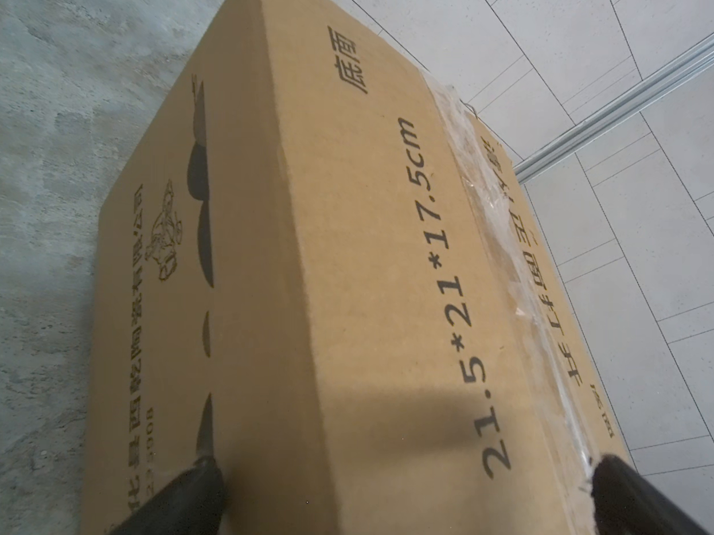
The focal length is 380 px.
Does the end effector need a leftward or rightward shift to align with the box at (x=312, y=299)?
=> Left.
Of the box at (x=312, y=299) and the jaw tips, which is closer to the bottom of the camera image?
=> The jaw tips.
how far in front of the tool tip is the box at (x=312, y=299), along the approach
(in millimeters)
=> Approximately 11 millimeters.
